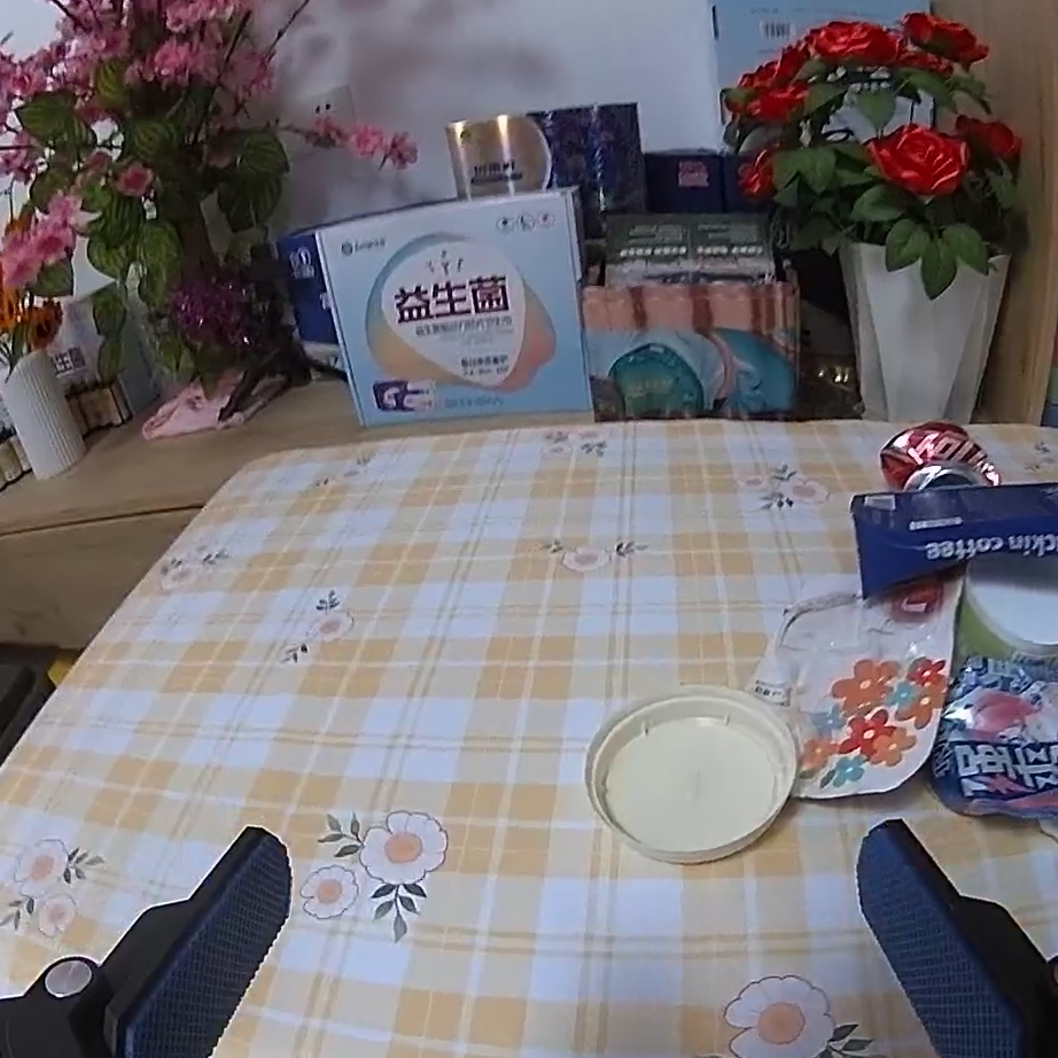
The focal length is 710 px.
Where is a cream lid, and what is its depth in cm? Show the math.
Position in the image: (692, 771)
Opposite edges: (591, 805), (796, 746)
Size in pixels = √((796 - 591)² + (805 - 746)²) = 213 px
Physical size ≈ 9.5 cm
Distance = focal length × physical size / size in pixels = 710 × 9.5 / 213 = 31.7 cm
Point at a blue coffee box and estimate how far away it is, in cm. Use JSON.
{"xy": [988, 536], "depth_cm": 28.8}
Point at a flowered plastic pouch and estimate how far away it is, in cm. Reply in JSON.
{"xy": [868, 720], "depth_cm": 28.7}
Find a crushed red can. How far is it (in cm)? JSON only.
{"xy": [936, 456], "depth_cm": 44.8}
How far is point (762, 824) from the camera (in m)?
0.273
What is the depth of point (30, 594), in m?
0.868
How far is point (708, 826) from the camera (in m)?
0.285
